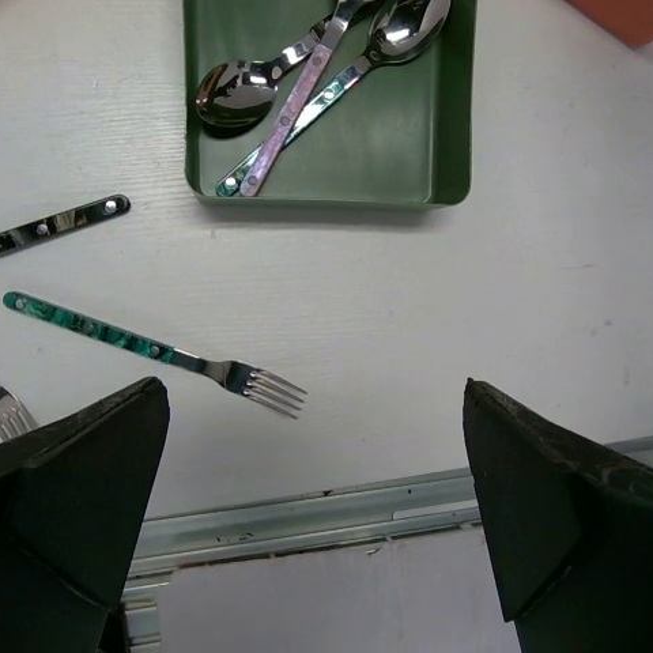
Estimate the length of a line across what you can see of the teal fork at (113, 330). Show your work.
Real size ≈ 21.5 cm
Endpoints: (11, 291), (302, 403)
Apparent size = √((302 − 11)² + (403 − 291)²) = 312 px
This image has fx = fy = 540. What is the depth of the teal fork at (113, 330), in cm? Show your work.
Distance from the camera = focal length × real size ÷ apparent size = 540 × 21.5 ÷ 312 = 37.2 cm
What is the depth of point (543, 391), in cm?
44.4
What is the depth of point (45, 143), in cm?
35.2
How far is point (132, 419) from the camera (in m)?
0.124
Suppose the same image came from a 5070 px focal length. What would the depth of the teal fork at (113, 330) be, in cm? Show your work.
Distance from the camera = focal length × real size ÷ apparent size = 5070 × 21.5 ÷ 312 = 349.4 cm
